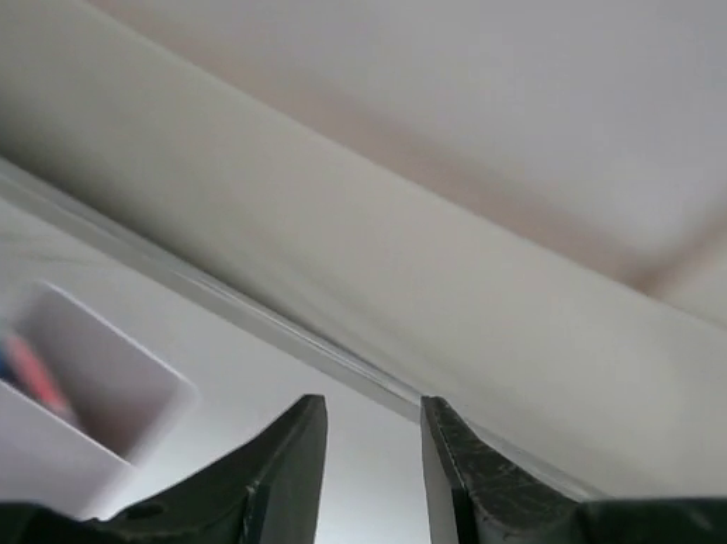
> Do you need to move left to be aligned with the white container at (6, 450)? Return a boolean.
true
